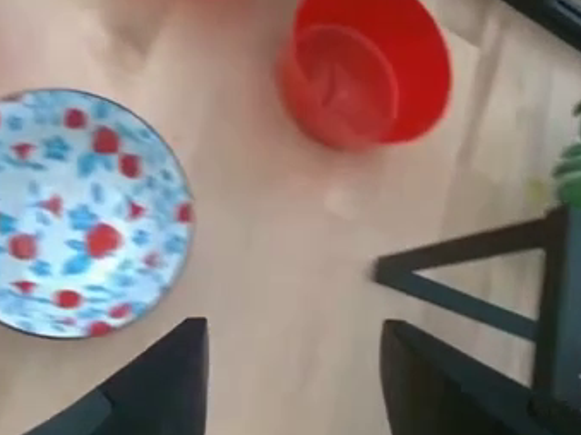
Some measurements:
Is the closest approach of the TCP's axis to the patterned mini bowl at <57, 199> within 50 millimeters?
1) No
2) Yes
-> 1
